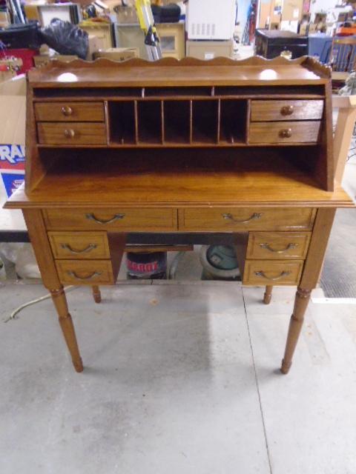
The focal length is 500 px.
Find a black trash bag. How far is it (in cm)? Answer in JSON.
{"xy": [66, 38], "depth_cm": 403.2}
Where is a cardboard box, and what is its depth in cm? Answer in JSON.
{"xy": [210, 49], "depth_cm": 427.0}
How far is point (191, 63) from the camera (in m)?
2.60
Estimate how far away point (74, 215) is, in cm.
243.5
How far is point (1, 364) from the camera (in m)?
2.94
